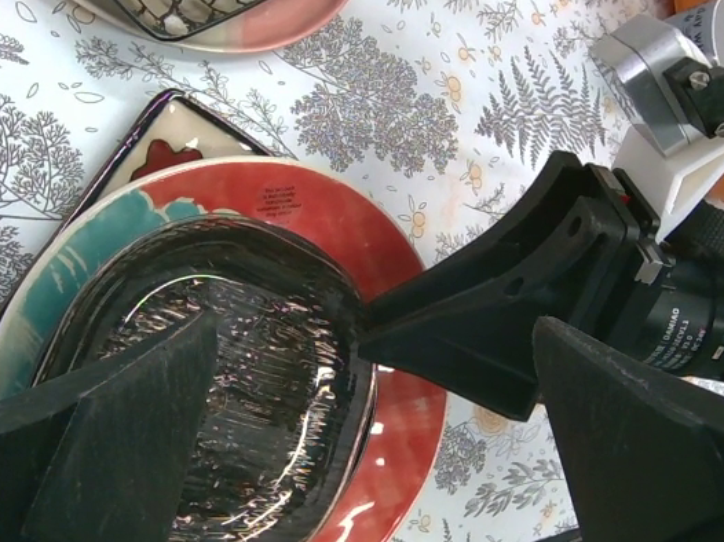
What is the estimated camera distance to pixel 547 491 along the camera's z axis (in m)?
0.414

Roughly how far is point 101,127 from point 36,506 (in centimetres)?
20.2

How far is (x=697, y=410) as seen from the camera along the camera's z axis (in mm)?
80

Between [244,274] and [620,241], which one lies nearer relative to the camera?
[620,241]

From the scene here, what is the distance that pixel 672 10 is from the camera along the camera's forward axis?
1.688 ft

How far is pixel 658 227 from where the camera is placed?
0.627 feet

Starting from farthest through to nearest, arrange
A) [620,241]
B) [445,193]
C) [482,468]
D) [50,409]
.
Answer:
[482,468] → [445,193] → [620,241] → [50,409]

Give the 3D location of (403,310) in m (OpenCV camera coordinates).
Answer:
(0.020, 0.019, 0.258)

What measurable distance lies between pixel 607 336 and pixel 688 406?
12.8 centimetres

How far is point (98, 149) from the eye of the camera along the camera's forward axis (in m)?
0.238

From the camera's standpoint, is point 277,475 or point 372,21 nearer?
point 277,475

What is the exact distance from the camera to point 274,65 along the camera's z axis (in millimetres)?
283

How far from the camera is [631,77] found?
0.580ft

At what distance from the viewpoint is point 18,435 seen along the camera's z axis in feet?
0.235

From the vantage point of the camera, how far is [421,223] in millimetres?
341

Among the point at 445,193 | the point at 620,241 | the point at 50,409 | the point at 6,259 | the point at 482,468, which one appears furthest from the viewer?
the point at 482,468

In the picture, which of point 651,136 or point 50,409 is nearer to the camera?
point 50,409

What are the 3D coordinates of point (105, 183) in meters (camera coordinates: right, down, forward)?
(-0.105, -0.036, 0.224)

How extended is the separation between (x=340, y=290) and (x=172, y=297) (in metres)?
0.074

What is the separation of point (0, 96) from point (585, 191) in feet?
0.794

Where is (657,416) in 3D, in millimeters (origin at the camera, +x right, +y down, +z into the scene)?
(46, 23, 83)

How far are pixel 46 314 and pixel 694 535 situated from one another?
0.206 meters

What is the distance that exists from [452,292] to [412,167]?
0.373 feet
